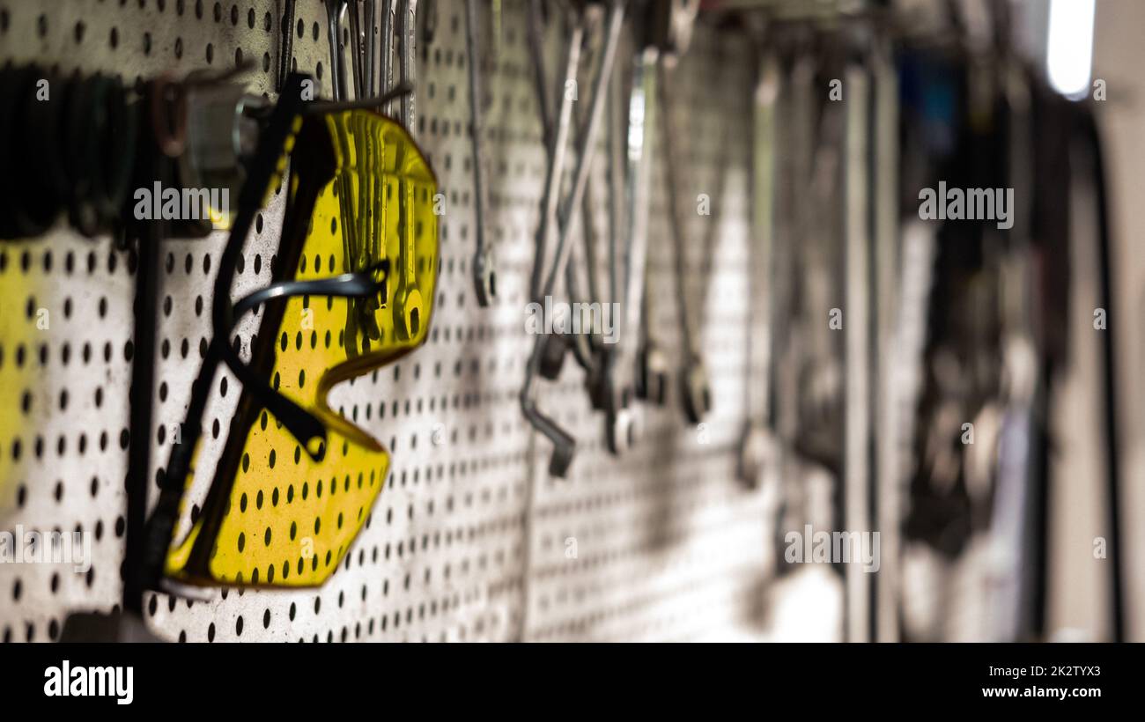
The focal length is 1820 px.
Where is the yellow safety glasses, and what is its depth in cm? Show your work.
Pixel: (319, 350)
Edges: (253, 584), (387, 121)
Span in pixels = sqrt((387 - 253)^2 + (584 - 121)^2) = 482 px
True span: about 14.5 cm
Distance from the camera = focal length * true span / span in pixels = 1820 * 14.5 / 482 = 54.8 cm
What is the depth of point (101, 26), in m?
0.54
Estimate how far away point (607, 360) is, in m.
0.68
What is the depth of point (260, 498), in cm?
53.1
